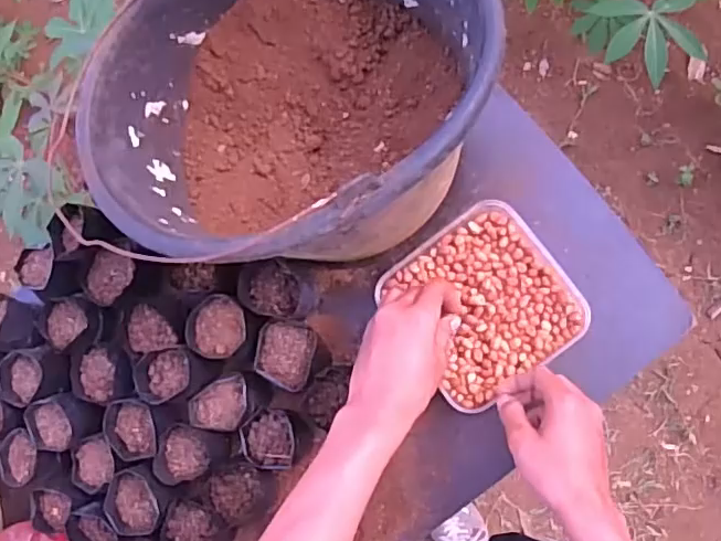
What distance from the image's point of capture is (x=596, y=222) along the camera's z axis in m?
0.618

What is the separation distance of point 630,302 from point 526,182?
6.05 inches

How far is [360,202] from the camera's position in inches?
16.95

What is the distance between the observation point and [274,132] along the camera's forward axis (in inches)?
24.47

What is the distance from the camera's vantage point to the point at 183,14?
555 mm

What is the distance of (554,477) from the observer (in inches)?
18.24

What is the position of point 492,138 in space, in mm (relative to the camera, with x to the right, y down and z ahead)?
(129, -136, 667)

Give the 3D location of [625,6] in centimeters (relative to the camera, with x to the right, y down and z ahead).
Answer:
(46.4, -50.3, 110.9)

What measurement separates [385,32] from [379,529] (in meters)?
0.462

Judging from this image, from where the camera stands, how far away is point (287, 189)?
0.588 metres

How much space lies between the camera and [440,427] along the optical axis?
0.619m

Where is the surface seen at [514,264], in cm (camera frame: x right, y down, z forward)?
(13.9, -0.7, 60.8)

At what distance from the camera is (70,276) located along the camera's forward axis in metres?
0.660

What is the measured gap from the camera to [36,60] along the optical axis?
1.629m
